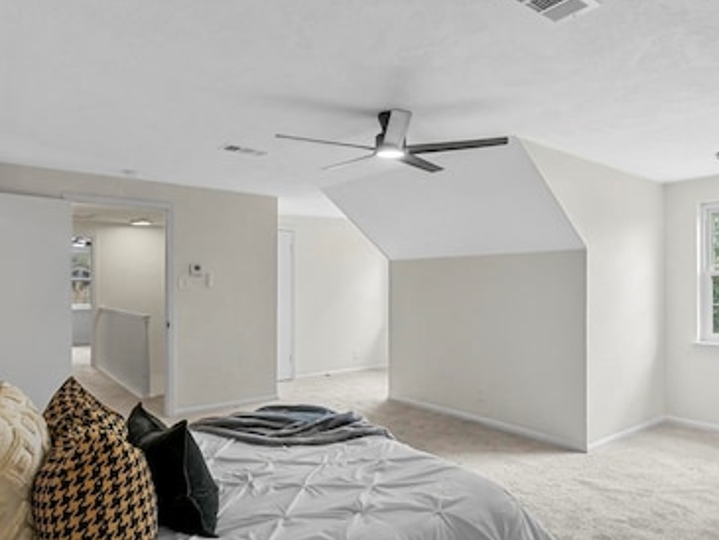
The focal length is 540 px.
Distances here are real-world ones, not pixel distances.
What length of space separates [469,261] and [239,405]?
2797 millimetres

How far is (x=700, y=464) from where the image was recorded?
3853 mm

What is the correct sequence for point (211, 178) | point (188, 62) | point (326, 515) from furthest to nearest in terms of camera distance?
point (211, 178)
point (188, 62)
point (326, 515)

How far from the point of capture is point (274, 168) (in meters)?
4.61

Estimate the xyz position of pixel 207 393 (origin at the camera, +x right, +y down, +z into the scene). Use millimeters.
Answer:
(-1526, 1252, 5484)

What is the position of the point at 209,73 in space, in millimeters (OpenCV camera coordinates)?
(-710, -932, 2635)

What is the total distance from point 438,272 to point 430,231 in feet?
1.83

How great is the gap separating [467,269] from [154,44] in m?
3.68

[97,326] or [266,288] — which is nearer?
[266,288]

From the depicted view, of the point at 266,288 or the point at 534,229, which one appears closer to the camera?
the point at 534,229

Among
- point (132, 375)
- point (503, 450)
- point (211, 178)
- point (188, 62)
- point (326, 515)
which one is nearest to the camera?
point (326, 515)

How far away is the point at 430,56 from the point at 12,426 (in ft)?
6.76

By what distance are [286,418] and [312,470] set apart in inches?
25.3

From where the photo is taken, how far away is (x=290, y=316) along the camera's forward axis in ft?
24.9

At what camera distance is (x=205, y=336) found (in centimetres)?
551

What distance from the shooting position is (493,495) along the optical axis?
1.83 meters

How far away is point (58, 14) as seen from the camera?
208 centimetres

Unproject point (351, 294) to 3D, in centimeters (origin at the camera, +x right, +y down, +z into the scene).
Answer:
(-11, 38, 820)

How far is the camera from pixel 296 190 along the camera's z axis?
5.60 m

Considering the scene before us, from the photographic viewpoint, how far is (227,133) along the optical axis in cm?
360

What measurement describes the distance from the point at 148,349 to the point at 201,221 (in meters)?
1.61

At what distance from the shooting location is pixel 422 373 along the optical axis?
18.9 feet

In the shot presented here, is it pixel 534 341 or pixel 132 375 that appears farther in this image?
pixel 132 375
